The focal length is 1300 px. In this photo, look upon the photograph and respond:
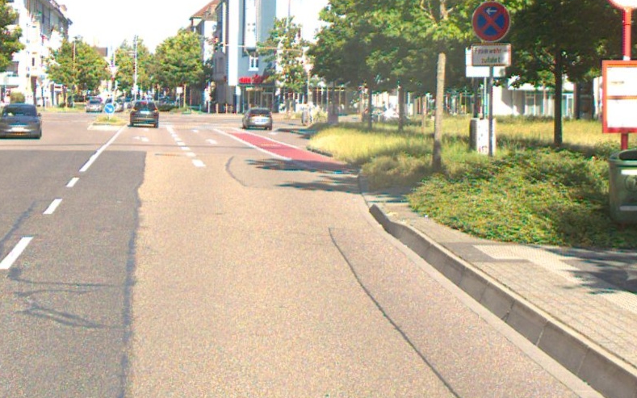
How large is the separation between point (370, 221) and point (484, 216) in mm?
3305

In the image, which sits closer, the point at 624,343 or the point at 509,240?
the point at 624,343

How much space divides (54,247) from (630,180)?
603 centimetres

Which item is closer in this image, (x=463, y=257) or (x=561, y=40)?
(x=463, y=257)

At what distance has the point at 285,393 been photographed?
694cm

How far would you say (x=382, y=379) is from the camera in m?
7.50

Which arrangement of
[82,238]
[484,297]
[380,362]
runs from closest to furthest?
1. [380,362]
2. [484,297]
3. [82,238]

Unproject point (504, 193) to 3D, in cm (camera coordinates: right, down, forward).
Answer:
(209, -7, 1502)

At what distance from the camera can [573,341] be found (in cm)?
865

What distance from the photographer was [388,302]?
10474 millimetres

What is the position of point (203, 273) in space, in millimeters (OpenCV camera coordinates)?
(-1019, 631, 11624)

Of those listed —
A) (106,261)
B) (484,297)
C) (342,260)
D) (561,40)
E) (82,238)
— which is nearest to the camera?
(484,297)

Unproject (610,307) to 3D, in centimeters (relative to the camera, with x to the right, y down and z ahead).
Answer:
(205, 72, 949)

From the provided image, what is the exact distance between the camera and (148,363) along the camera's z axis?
25.2 ft

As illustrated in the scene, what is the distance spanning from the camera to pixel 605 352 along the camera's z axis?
8013 millimetres

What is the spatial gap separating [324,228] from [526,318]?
6830mm

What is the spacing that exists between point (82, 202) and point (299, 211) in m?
3.20

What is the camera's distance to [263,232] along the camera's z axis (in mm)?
15597

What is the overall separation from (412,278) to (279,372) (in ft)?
15.7

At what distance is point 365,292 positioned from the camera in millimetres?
11023

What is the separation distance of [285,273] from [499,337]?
2986mm

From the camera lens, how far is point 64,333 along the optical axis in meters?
8.53

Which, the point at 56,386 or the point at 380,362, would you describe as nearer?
the point at 56,386
